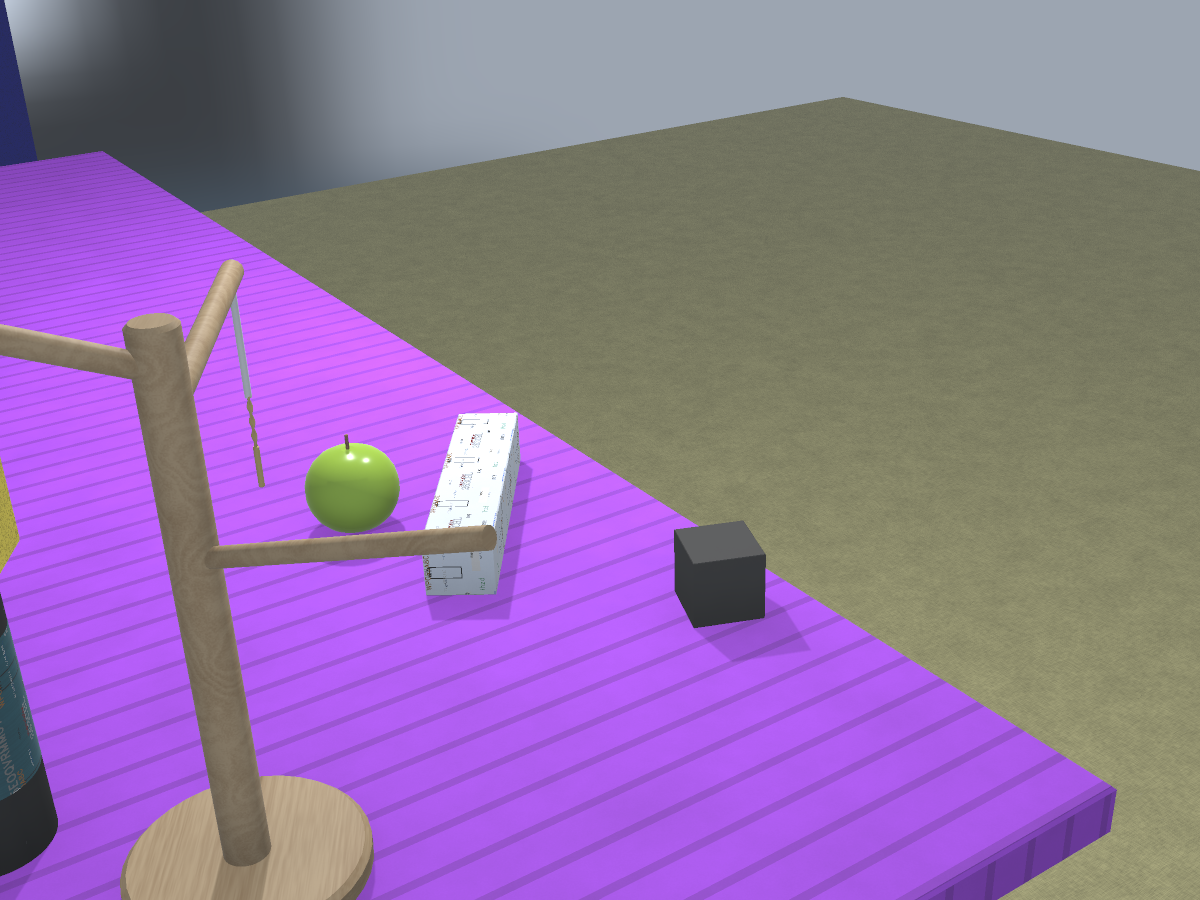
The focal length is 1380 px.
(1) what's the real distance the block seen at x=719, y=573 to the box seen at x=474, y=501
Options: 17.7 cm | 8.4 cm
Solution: 17.7 cm
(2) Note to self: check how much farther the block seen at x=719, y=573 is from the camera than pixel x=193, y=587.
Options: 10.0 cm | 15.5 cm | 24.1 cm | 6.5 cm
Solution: 24.1 cm
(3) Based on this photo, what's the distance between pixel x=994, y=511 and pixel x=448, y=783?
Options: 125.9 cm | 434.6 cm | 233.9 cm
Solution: 233.9 cm
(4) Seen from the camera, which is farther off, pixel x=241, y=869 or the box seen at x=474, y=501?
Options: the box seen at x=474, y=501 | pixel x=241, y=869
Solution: the box seen at x=474, y=501
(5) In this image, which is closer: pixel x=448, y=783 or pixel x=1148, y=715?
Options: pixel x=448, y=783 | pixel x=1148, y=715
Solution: pixel x=448, y=783
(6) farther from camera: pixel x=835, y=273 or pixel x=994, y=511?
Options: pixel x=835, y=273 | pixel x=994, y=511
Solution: pixel x=835, y=273
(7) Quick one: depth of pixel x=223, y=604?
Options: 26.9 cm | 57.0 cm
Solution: 57.0 cm
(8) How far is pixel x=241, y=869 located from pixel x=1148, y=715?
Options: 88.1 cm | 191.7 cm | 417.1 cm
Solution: 191.7 cm
